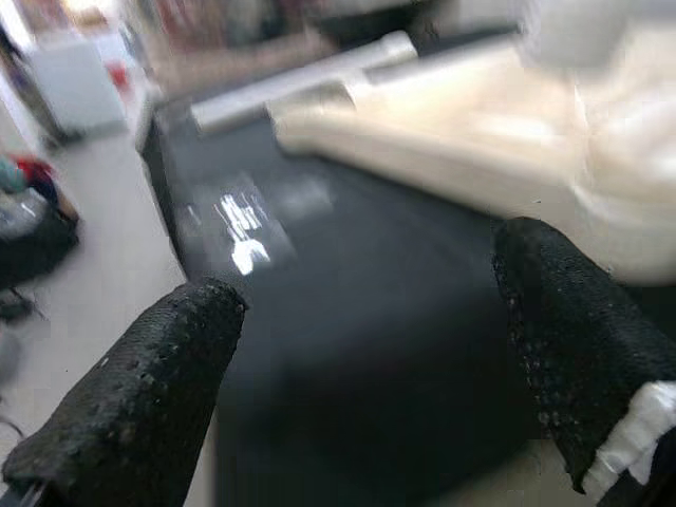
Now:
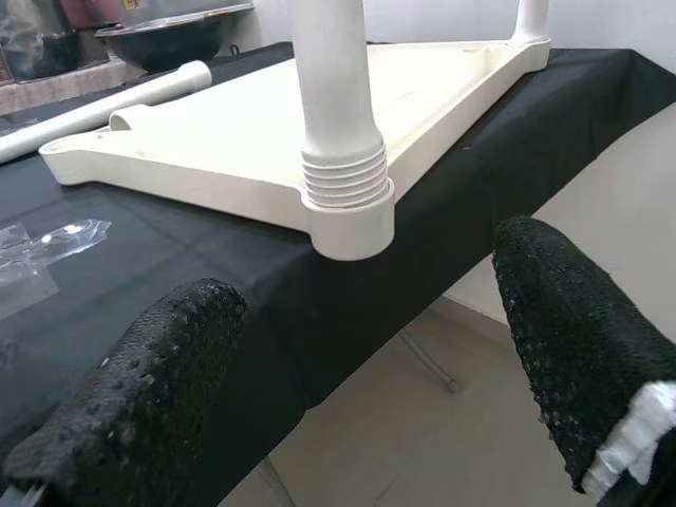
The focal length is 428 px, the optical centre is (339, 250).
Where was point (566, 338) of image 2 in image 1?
on the gripper
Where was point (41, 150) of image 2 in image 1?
[272, 117]
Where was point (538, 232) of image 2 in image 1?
on the gripper
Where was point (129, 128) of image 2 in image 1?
[351, 100]
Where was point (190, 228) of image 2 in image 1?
[417, 217]
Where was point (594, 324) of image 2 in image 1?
on the gripper
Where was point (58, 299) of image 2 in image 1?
[296, 269]
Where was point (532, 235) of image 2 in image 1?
on the gripper
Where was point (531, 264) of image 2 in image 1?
on the gripper
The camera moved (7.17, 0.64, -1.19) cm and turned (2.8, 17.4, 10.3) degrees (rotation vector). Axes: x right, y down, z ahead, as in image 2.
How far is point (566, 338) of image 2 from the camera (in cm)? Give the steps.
In image 1: it moves with the camera, so can't triangulate
Estimated depth ≈ 6.8 cm
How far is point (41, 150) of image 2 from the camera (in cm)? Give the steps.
In image 1: (272, 117)
Lens distortion: small
Corrected for the turn = (272, 117) rotated by (-2.8, -17.4, -10.3) degrees = (106, 154)
Parallax in x = 106 - 41 = 65 px
Pixels from centre = 106 - 339 = -233 px
Depth = (focal length × move right - pixels from centre × move ahead) / parallax = (428 × 7.17 - (-233) × (-1.19)) / 65 = (3068.76 - 277.27) / 65 = 2791.49 / 65 = 42.9 cm
